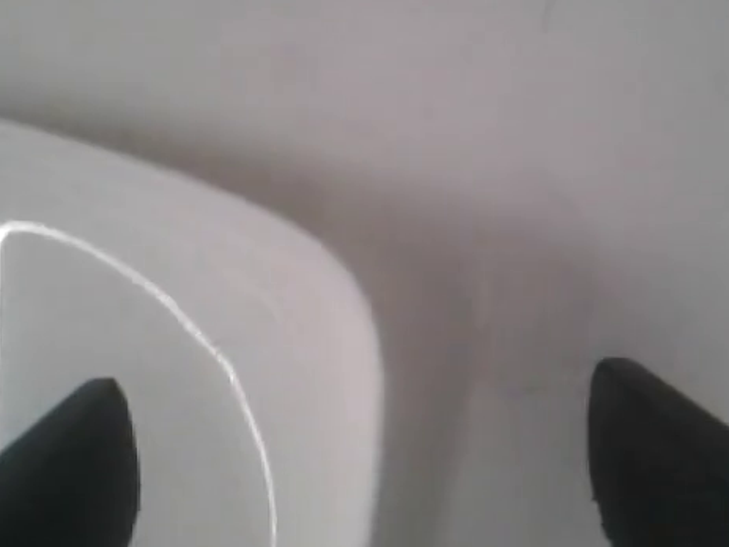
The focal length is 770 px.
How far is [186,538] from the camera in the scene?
0.678 ft

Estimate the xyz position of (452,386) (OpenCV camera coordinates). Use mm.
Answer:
(23, 29, 202)

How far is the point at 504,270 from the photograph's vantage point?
20.3 cm

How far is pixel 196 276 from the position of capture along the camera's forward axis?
21.2cm

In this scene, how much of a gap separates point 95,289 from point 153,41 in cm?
7.1

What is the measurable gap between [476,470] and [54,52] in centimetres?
16.5

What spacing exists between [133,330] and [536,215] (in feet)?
0.371

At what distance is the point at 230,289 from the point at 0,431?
0.248 feet

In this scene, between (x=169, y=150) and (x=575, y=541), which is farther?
(x=169, y=150)

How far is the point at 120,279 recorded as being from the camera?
0.214 meters

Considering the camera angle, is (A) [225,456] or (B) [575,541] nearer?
(B) [575,541]

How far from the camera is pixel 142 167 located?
21.6 cm

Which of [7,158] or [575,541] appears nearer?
[575,541]

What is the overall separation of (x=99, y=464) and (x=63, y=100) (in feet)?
0.493

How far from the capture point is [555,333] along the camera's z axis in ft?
0.657

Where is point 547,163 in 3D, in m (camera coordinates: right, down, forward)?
(0.047, -0.029, 0.203)

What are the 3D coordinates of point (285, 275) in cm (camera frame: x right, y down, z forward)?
(-2.1, 0.0, 20.9)

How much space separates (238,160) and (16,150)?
0.214 feet

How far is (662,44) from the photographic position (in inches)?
7.94

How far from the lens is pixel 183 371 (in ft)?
0.690

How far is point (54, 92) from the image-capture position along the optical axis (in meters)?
0.220
